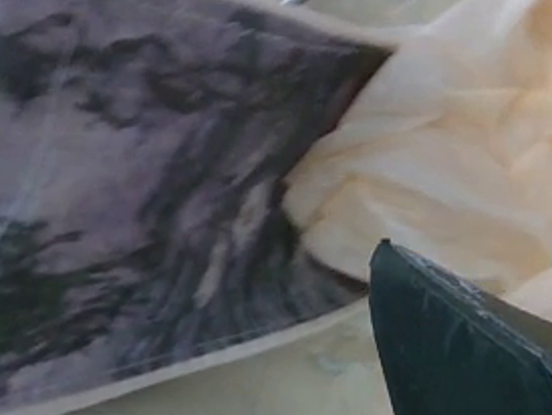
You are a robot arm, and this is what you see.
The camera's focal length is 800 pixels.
how about the spot at (351, 307), is it farther than 80 cm from the camera
Options: No | Yes
=> No
Estimate depth: the spot at (466, 49).
Options: 32.7 cm | 96.9 cm | 56.3 cm | 166.8 cm
=> 32.7 cm
what is distance of the spot at (548, 146) to the camera
Options: 32.2 cm | 20.5 cm
=> 32.2 cm
Compare the depth of the spot at (377, 391) and the spot at (426, 45). Which is farther?
Options: the spot at (377, 391) | the spot at (426, 45)
=> the spot at (377, 391)
What depth does the camera see the spot at (492, 226) at?
Options: 33.0 cm | 18.1 cm
=> 33.0 cm
How much distance lies between the spot at (548, 146) and the spot at (466, 49), point to point?
Options: 4.9 cm | 8.5 cm
=> 4.9 cm
Estimate the distance from the camera to the spot at (444, 208).
Options: 48.3 cm | 69.8 cm | 33.5 cm
=> 33.5 cm
